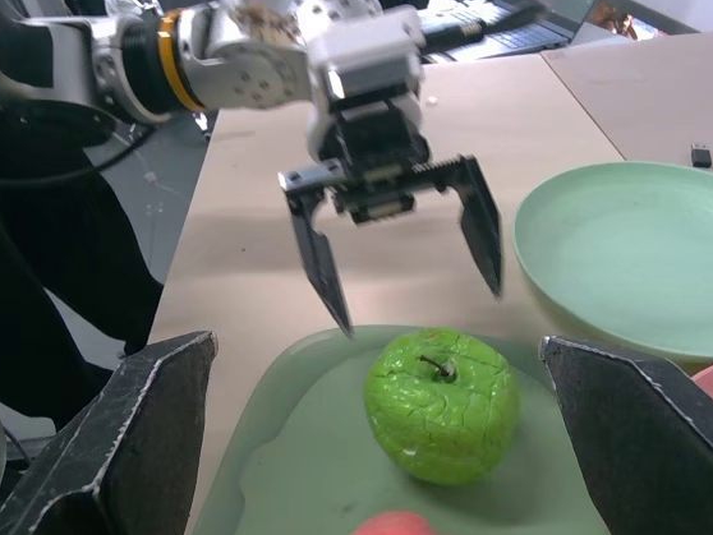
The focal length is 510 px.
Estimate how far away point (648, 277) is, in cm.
34.4
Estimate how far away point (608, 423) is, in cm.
7.9
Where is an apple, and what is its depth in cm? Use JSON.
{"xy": [441, 402], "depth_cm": 22.2}
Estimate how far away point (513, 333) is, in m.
0.316
